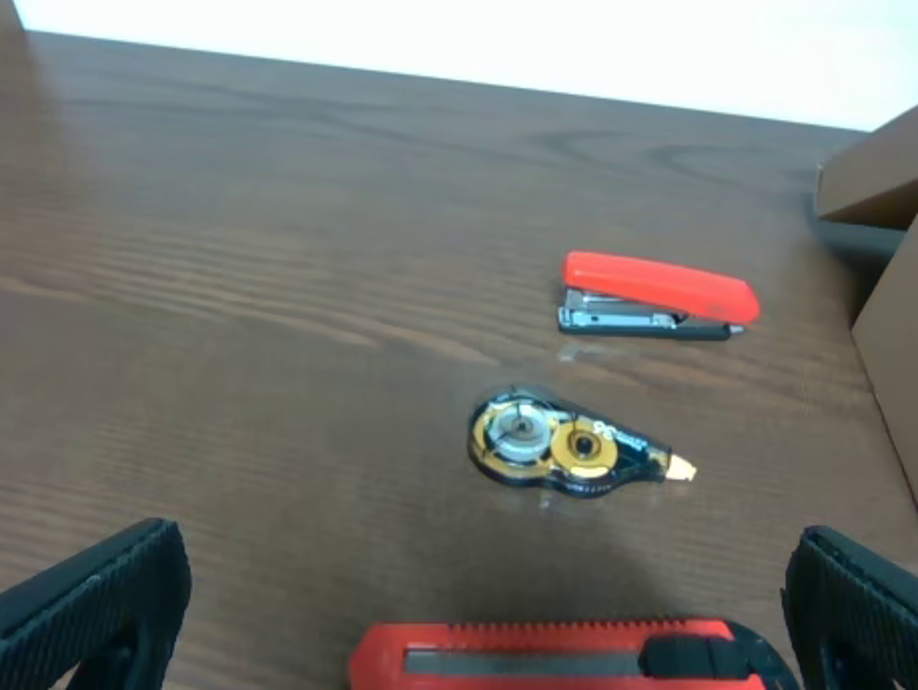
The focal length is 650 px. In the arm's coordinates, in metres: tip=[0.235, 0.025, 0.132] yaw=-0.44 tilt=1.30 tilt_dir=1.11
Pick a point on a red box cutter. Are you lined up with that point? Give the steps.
Red box cutter: at (562, 656)
Spot straight below the gripper: below the picture
Gap right in the picture ≈ 0.035 m
Gap up in the picture ≈ 0.041 m
Picture right, in the arm's axes = (cos(yaw), sin(yaw)) = (cos(-0.44), sin(-0.44)) = (0.905, -0.426)
Picture up, in the arm's axes = (-sin(yaw), cos(yaw)) = (0.426, 0.905)
Move = gap right × picture right + gap up × picture up = 0.035 × (0.905, -0.426) + 0.041 × (0.426, 0.905) = (0.049, 0.022) m
Goal = tip + move = (0.235, 0.025) + (0.049, 0.022) = (0.284, 0.047) m
Length of the move = √(0.049² + 0.022²) = 0.054 m
Lined up (within 0.02 m)? 0.054 ≥ 0.02, so no
